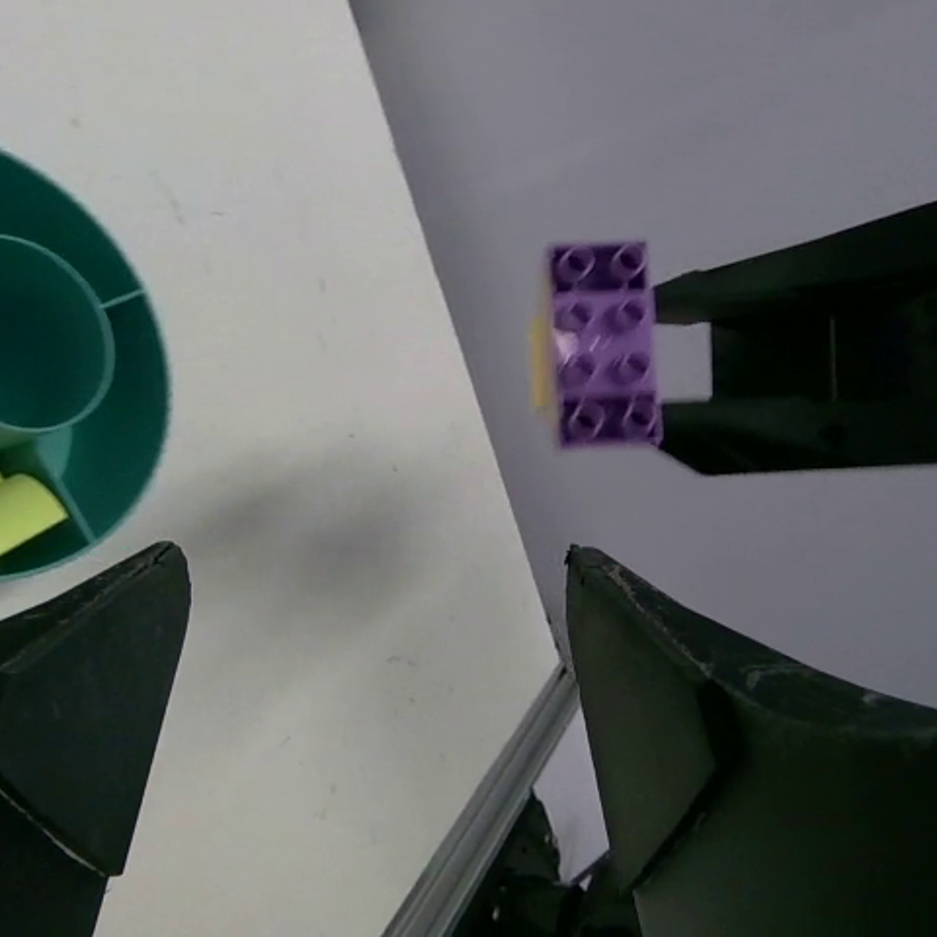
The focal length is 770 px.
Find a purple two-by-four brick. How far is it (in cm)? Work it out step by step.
Position in the image: (600, 282)
Edges: (599, 244), (611, 441)
Apparent size = √((611 - 599)² + (441 - 244)²) = 197 px
Real size ≈ 6.0 cm
Depth = focal length · real size / apparent size = 770 · 6.0 / 197 = 23.5 cm
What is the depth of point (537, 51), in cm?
64.1
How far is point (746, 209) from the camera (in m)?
0.605
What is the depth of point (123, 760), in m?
0.116
